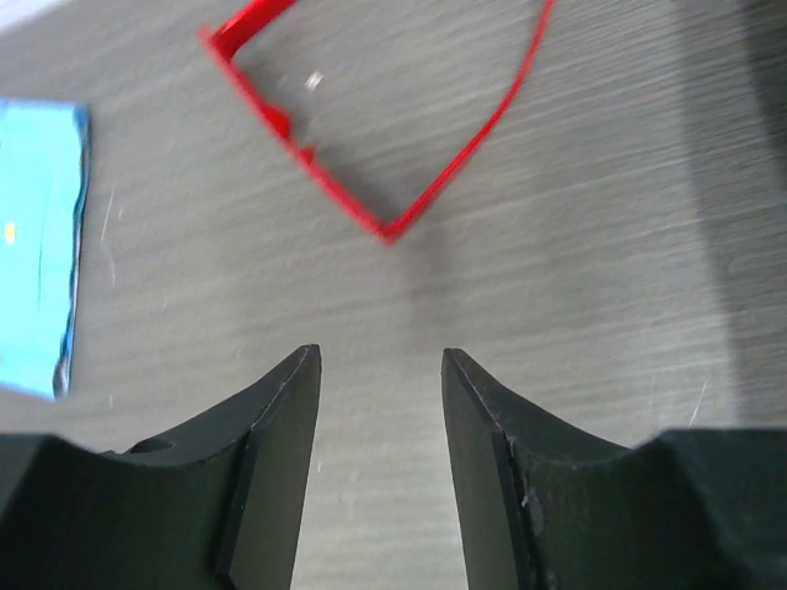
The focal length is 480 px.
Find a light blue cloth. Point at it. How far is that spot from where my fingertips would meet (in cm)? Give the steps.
Where the fingertips would meet: pixel (379, 358), depth ≈ 14.9 cm
Light blue cloth: pixel (44, 135), depth ≈ 31.6 cm
Forward = object depth − fingertip depth = 31.6 − 14.9 = 16.7 cm
Right of the fingertips ≈ -22.4 cm
Down from the fingertips ≈ -12.7 cm
Total distance = √(forward² + right² + down²) = √(16.7² + (-22.4)² + (-12.7)²) = 30.7 cm
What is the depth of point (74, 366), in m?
0.327
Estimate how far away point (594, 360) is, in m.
0.236
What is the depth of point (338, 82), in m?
0.265
